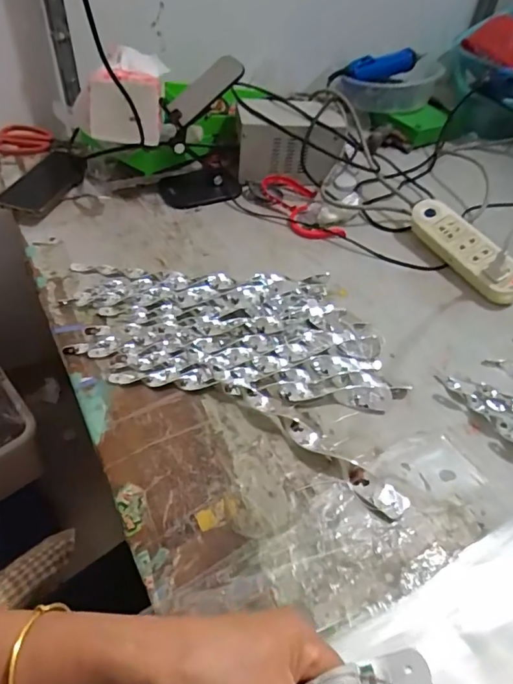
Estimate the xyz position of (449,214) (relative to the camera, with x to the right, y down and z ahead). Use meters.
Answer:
(0.269, -0.177, 0.677)

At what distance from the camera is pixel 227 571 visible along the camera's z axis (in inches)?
15.80

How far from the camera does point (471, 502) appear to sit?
1.482ft

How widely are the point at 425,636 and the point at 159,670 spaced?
0.752ft

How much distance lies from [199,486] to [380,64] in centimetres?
80.5

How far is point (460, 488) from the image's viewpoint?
462 millimetres

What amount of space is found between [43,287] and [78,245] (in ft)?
0.287

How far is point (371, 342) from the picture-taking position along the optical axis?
1.856 feet

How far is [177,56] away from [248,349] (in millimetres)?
599

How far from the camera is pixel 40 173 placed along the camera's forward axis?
2.354 feet

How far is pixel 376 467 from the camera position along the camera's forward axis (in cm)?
47.5

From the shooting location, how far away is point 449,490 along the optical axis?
462 mm

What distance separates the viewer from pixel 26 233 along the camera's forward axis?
67.2 cm

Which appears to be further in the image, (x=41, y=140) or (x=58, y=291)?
(x=41, y=140)

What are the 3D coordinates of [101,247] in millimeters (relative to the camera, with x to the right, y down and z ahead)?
(-212, -130, 666)

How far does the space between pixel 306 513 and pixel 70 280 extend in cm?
41.2

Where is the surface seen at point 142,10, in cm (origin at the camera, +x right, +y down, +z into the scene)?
(-17.2, -50.2, 73.5)

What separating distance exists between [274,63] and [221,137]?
0.910 ft

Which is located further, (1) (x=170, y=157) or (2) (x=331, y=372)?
(1) (x=170, y=157)

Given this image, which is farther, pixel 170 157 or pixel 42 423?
pixel 42 423

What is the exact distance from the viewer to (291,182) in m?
0.794

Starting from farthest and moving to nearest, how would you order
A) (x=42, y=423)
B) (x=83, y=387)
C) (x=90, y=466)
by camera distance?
(x=42, y=423) > (x=90, y=466) > (x=83, y=387)

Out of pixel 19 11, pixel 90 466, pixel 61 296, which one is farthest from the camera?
pixel 90 466
